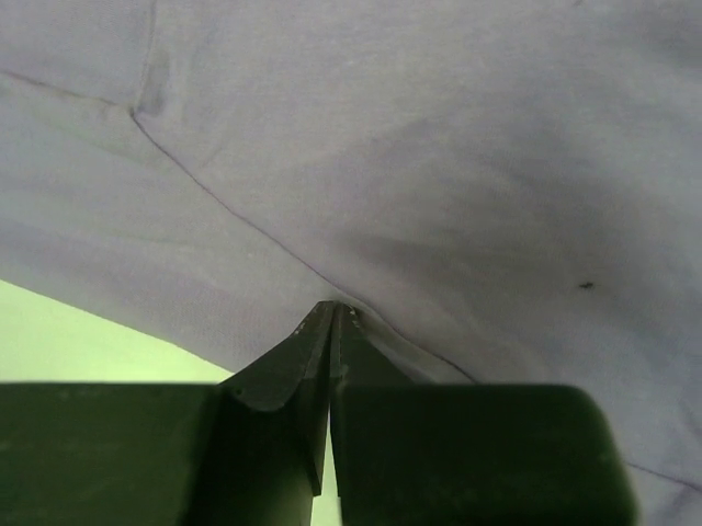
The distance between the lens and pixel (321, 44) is 12.5 cm.
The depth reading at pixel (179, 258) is 16.4 cm.
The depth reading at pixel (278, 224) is 14.6 cm.
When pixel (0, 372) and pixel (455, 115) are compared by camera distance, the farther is pixel (0, 372).
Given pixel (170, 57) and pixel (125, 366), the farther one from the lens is pixel (125, 366).
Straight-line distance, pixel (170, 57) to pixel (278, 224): 6.5 cm.
